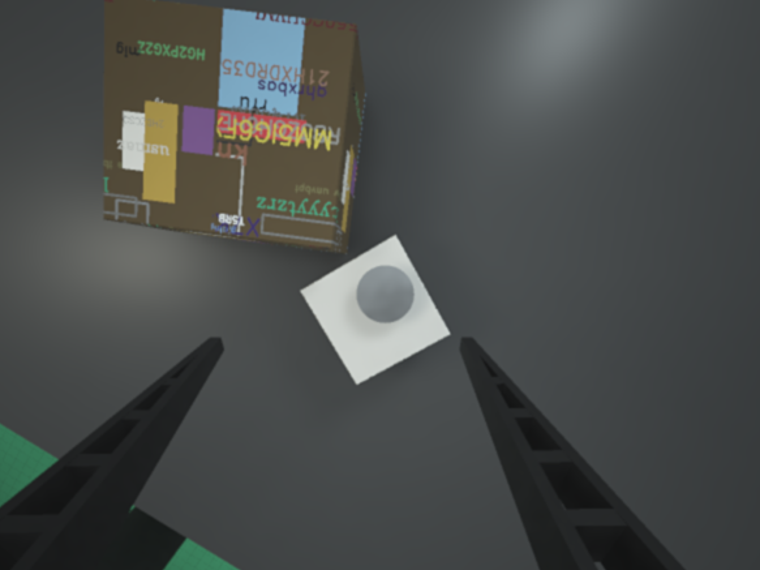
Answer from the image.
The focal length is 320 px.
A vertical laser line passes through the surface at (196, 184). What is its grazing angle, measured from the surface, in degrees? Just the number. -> 90
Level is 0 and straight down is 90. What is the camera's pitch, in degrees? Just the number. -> 87
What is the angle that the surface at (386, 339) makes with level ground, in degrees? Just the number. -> 0
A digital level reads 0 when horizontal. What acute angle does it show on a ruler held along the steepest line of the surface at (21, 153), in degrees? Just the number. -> 0
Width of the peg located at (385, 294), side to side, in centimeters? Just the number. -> 3.3
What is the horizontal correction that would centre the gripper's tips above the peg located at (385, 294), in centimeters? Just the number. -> 1.9
